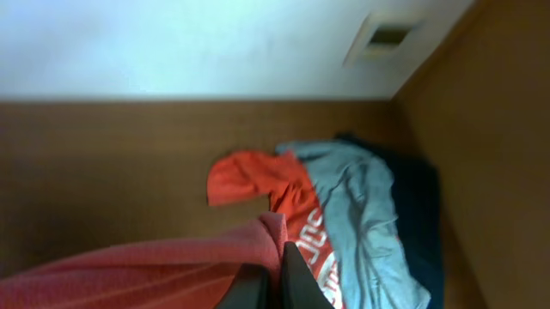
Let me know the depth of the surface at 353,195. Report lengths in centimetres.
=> It's roughly 55.5cm from the lens.
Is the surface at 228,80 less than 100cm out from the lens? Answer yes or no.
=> yes
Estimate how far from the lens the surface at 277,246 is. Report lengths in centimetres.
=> Its depth is about 8.8cm.
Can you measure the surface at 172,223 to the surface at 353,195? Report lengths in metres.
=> Estimated: 0.361m.
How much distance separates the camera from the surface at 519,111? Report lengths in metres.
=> That's 0.511m.
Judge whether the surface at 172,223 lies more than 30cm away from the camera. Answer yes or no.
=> yes
